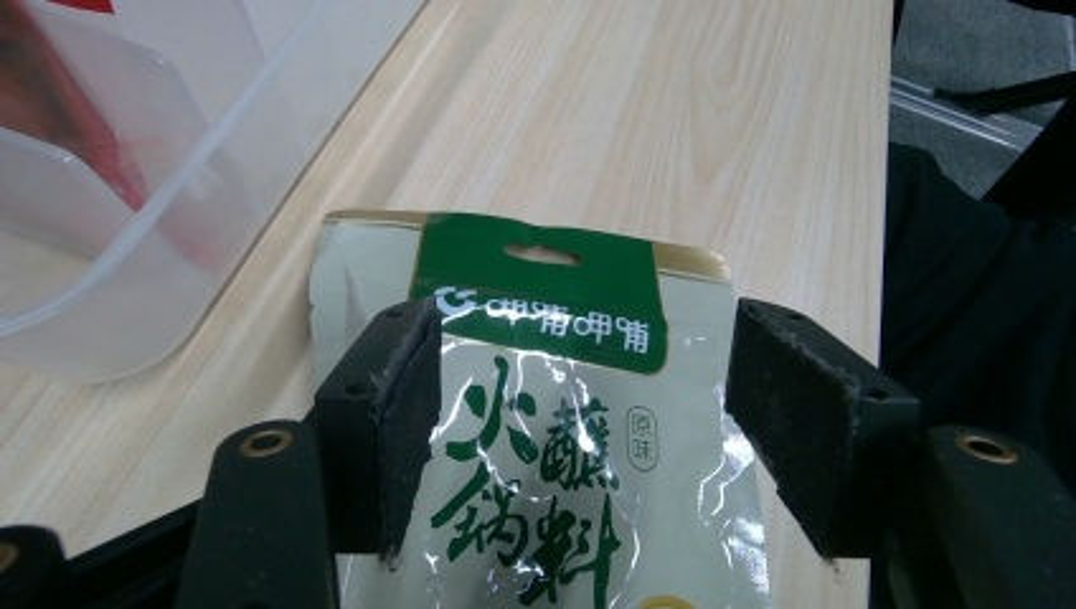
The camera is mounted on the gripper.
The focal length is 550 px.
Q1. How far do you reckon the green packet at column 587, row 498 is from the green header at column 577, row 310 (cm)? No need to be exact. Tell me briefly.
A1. 5 centimeters

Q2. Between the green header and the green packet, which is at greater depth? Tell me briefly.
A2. The green header, it's more distant.

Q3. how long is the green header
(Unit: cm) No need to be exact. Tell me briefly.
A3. My estimate is 7 centimeters.

